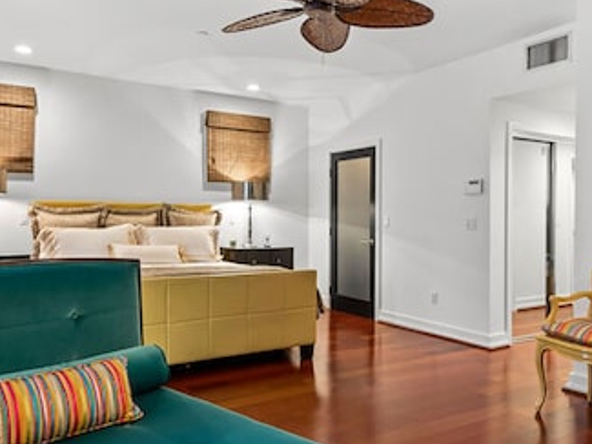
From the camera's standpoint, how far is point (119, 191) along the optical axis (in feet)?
19.9

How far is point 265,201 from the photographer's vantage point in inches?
272

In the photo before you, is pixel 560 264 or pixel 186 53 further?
pixel 560 264

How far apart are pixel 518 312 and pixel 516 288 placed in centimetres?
27

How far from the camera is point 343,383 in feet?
12.8

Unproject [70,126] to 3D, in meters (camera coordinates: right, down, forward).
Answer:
(-2.28, -0.96, 5.78)

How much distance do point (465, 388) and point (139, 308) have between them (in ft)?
8.13

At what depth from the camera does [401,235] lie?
589 cm

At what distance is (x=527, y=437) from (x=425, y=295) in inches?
104

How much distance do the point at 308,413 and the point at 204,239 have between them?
9.31 ft

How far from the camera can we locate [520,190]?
6.34 metres

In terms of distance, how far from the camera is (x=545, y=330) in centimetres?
331

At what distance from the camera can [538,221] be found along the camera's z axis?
6549mm

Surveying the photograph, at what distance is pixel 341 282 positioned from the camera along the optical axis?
6.84m

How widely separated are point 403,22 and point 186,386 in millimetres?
2636

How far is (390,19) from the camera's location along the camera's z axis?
3.19 meters

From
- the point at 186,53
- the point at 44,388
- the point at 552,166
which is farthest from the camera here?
the point at 552,166

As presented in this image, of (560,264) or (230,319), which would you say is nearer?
(230,319)

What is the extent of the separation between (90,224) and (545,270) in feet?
16.4

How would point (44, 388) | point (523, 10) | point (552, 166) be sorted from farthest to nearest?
point (552, 166) → point (523, 10) → point (44, 388)

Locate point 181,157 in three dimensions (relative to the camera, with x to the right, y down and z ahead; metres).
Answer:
(-1.29, -0.72, 6.43)

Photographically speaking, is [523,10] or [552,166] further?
[552,166]

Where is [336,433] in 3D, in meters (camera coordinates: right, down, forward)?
(0.21, 1.10, 2.99)
